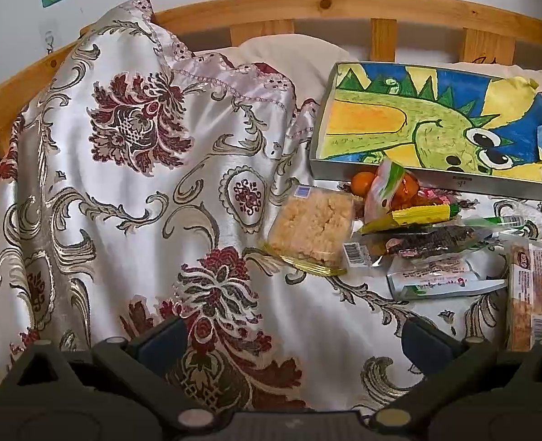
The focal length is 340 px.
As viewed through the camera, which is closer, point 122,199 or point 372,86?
point 122,199

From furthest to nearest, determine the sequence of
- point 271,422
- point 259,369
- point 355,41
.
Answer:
1. point 355,41
2. point 259,369
3. point 271,422

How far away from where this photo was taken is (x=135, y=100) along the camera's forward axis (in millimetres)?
400

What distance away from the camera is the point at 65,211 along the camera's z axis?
235mm

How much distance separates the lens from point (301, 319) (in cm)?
25.8

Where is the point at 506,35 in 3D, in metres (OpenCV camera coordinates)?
(0.446, -0.372, 0.463)

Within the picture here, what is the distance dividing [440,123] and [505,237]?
236 mm

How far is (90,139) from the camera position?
33.0cm

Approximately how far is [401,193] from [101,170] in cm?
30.0

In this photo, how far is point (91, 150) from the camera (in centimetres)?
32.4

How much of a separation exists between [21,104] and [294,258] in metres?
0.45

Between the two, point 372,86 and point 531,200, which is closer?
point 531,200

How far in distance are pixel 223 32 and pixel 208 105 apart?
216 millimetres

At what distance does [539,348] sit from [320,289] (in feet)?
0.71

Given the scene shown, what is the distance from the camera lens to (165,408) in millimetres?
61

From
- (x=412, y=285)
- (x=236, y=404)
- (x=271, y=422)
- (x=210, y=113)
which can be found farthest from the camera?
(x=210, y=113)

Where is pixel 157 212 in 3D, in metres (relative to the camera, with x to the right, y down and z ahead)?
(-0.117, -0.009, 0.335)

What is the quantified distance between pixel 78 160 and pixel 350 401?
32.3 cm

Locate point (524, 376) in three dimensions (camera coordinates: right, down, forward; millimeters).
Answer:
(61, 37, 58)

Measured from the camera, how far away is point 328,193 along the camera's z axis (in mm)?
357

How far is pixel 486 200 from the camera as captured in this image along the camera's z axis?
13.15 inches

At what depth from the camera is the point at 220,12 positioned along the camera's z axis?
52.5 centimetres

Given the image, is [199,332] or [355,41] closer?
[199,332]
